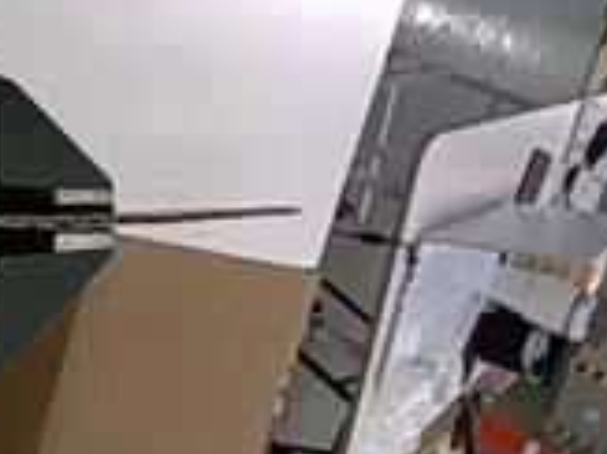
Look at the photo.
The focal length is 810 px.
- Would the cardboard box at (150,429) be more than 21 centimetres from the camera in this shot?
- Yes
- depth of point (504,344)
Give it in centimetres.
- 151.3 centimetres, roughly.
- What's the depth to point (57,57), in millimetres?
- The depth is 357 millimetres.
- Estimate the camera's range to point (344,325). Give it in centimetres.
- 284.7 centimetres, roughly.
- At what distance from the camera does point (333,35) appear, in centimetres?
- 51.1 centimetres.
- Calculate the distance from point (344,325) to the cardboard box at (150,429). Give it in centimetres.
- I get 260.0 centimetres.
